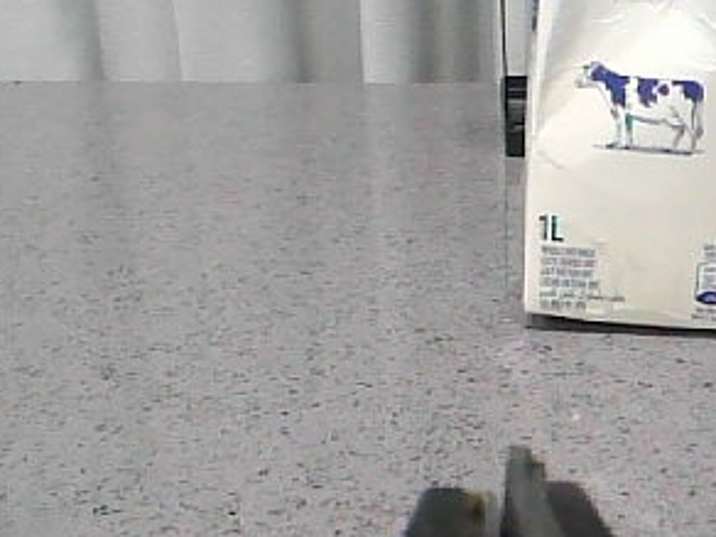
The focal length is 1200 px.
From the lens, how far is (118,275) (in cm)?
46.6

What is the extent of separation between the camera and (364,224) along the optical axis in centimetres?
51.1

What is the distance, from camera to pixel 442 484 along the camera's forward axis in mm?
307

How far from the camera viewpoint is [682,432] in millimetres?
323

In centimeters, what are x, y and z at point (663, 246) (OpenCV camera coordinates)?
(9.6, -0.7, 37.1)

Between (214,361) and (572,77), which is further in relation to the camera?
(214,361)

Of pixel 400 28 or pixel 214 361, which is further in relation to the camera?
pixel 400 28

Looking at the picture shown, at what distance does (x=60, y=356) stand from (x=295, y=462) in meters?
0.111

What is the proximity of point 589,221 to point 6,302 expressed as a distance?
0.211 metres

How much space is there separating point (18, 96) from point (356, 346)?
1.475 feet

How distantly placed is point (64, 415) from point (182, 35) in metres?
0.473

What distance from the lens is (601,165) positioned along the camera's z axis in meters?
0.367

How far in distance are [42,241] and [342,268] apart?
13.0cm

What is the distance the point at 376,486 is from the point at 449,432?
0.034 metres

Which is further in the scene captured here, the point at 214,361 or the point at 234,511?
the point at 214,361

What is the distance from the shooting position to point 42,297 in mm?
449

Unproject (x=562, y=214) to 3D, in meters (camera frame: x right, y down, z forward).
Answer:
(0.065, -0.017, 0.377)

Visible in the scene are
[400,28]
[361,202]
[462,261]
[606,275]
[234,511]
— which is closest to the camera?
[234,511]

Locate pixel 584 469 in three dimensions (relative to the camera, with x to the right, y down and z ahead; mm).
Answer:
(59, 53, 309)

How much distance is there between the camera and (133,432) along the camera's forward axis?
346 mm

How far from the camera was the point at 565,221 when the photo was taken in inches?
14.85

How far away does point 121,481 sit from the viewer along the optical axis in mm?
320

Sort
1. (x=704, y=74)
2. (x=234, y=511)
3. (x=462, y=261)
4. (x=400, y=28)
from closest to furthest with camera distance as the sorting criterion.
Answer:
(x=234, y=511) < (x=704, y=74) < (x=462, y=261) < (x=400, y=28)
